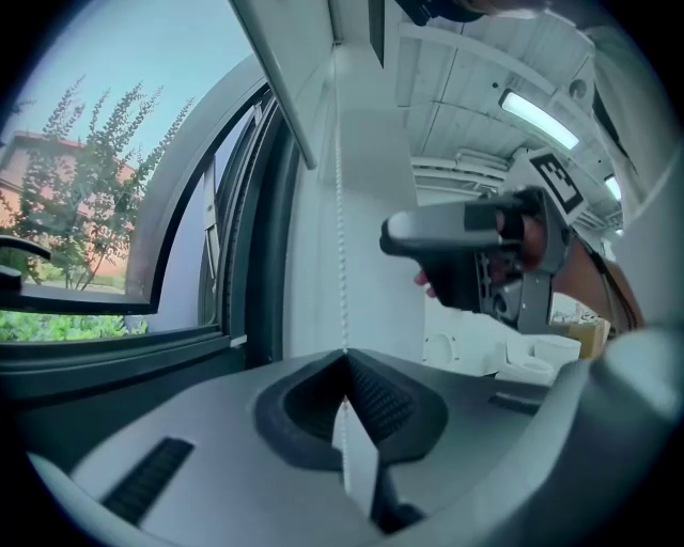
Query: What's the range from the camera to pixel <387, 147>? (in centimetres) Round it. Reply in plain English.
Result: 27 centimeters or so.
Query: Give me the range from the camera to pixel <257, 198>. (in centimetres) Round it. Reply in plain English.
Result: The depth is 22 centimeters.
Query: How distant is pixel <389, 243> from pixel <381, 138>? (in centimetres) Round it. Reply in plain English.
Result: The distance is about 30 centimeters.
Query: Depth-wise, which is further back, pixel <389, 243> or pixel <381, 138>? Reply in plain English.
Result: Pixel <381, 138> is further away.
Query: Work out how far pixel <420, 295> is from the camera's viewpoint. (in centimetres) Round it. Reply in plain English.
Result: Close to 23 centimeters.
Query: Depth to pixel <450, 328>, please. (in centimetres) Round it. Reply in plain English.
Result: 158 centimeters or so.
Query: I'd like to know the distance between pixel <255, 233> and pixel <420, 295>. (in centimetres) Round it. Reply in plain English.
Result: That's roughly 28 centimeters.
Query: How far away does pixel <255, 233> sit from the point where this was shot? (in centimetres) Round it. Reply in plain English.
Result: Close to 24 centimeters.
